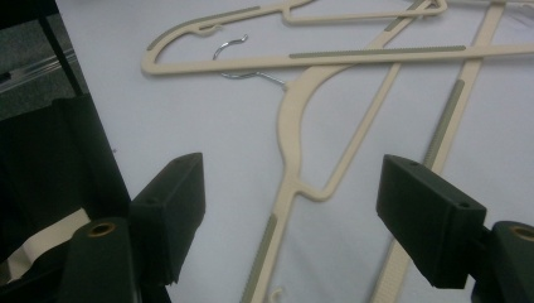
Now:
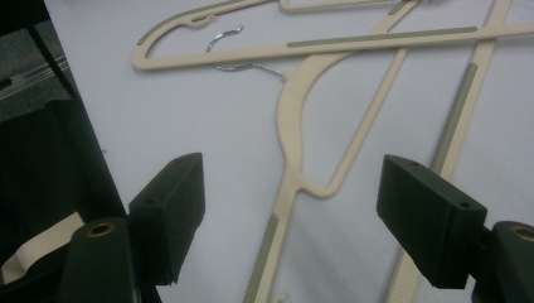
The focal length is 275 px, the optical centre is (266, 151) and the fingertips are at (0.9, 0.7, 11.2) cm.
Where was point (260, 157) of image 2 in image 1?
[261, 161]
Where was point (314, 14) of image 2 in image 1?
[315, 27]
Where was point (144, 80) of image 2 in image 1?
[152, 84]
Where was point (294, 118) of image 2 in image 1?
[293, 125]
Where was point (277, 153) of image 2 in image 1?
[277, 157]
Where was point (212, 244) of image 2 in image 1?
[214, 241]
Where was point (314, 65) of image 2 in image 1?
[314, 75]
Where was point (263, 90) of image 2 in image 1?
[265, 97]
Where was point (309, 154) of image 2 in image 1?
[307, 159]
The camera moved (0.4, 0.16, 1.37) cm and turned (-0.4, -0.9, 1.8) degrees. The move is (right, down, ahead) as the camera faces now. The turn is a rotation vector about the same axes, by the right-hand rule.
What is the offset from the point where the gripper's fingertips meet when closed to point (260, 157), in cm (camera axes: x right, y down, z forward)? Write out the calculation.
Same point in image 1: (261, 161)
Lens distortion: small
Without the rotation = (261, 161) rotated by (0.4, 0.9, -1.8) degrees = (266, 159)
Disparity in x = 266 - 260 = 6 px, too small to triangulate
Depth by eye: about 19.1 cm
Right of the camera = (x - centre x) * depth / focal length = (260 - 266) * 19.1 / 275 = -0.4 cm
Down from the camera = (y - centre y) * depth / focal length = (157 - 151) * 19.1 / 275 = 0.4 cm
From the fingertips = (right, down, depth) - fingertips = (-0.4, 0.4, 19.1) - (0.9, 0.7, 11.2) = (-1.3, -0.3, 7.9) cm
Is that point where the fingertips would close? no
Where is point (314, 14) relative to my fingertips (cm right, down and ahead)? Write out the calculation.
Same point in image 1: (315, 27)
Lens distortion: small
Without the rotation = (315, 27) rotated by (0.4, 0.9, -1.8) degrees = (316, 23)
Disparity in y = 23 - 14 = 9 px, too small to triangulate
Depth by eye: about 25.2 cm
Right of the camera = (x - centre x) * depth / focal length = (314 - 266) * 25.2 / 275 = 4.4 cm
Down from the camera = (y - centre y) * depth / focal length = (14 - 151) * 25.2 / 275 = -12.6 cm
From the fingertips = (right, down, depth) - fingertips = (4.4, -12.6, 25.2) - (0.9, 0.7, 11.2) = (3.5, -13.3, 14.0) cm
Is that point where the fingertips would close? no
